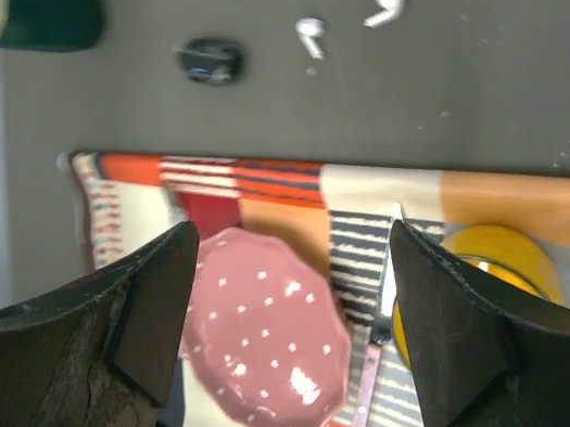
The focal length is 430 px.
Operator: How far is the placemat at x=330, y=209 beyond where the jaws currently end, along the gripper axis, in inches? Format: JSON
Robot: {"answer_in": 4.7}
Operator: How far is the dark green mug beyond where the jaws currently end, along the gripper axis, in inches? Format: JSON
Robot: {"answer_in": 10.9}
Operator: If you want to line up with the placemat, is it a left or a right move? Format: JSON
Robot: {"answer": "right"}
